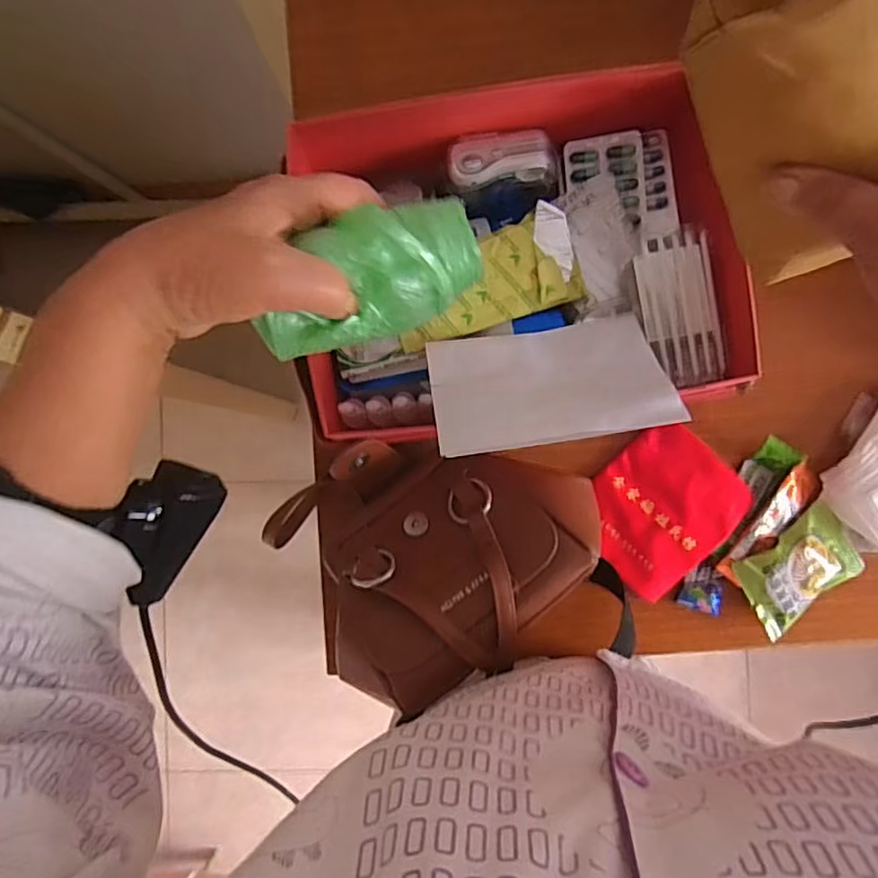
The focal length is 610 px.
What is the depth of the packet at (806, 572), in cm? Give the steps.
Edges: (750, 607), (847, 532)
True span ~ 9.2 cm
Apparent span = sqrt((847 - 750)**2 + (607 - 532)**2) = 123 px
Depth = focal length * true span / apparent span = 610 * 9.2 / 123 = 45.6 cm
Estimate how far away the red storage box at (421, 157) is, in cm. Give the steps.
Edges: (307, 361), (753, 298)
True span ~ 31.5 cm
Apparent span = sqrt((753 - 307)**2 + (361 - 298)**2) = 450 px
Depth = focal length * true span / apparent span = 610 * 31.5 / 450 = 42.7 cm
